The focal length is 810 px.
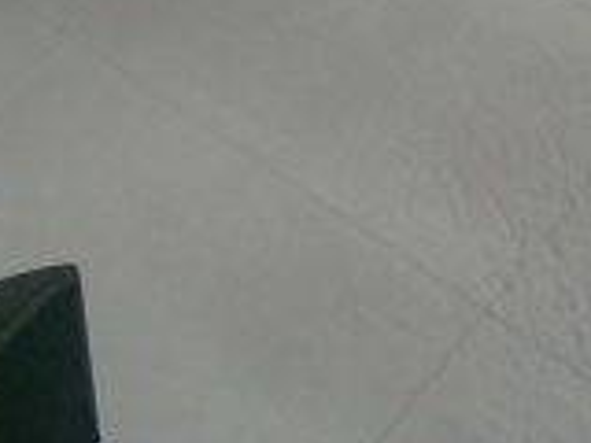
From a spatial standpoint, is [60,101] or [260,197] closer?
[260,197]

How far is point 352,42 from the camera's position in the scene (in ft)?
0.77

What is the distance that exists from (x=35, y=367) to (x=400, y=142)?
146 mm

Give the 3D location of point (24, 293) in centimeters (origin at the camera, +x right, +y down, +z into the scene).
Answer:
(-2.8, 0.8, 8.8)

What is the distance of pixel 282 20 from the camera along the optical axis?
0.25 m

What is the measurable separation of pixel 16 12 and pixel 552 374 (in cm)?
20.6

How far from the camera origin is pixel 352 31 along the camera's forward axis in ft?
0.78

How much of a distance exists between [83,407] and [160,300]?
116mm

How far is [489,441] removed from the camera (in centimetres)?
16.9

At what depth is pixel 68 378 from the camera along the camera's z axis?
3.53 inches

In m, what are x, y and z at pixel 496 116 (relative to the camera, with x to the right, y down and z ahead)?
(0.054, -0.028, 0.210)

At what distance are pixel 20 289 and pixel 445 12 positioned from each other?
0.17 metres

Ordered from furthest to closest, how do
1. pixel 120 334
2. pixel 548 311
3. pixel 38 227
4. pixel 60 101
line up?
pixel 60 101, pixel 38 227, pixel 120 334, pixel 548 311

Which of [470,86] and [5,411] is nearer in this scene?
[5,411]

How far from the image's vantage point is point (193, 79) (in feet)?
0.80

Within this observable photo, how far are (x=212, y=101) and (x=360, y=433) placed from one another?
108 mm

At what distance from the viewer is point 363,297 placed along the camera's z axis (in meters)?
0.19

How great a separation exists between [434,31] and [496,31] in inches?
0.71

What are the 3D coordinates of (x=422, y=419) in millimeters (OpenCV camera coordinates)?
(29, 44, 176)

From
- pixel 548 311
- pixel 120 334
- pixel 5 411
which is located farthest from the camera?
pixel 120 334

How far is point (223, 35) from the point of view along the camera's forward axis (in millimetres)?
249

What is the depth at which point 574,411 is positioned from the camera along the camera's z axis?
16.7cm

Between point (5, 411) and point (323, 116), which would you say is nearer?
point (5, 411)
